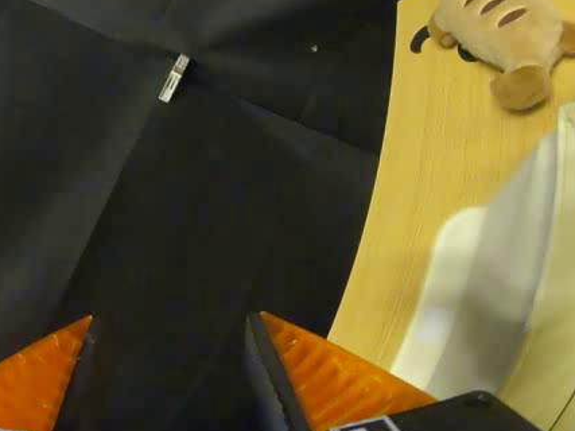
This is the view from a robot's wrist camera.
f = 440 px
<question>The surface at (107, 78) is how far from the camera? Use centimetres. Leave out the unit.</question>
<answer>76</answer>
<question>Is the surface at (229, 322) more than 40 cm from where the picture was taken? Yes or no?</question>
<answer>Yes</answer>
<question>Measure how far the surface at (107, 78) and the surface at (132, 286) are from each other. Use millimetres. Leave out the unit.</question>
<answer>461</answer>
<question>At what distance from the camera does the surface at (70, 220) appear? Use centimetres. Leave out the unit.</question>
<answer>73</answer>
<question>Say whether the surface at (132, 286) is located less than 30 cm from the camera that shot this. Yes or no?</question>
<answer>No</answer>
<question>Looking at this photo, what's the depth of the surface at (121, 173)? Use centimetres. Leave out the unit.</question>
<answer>77</answer>
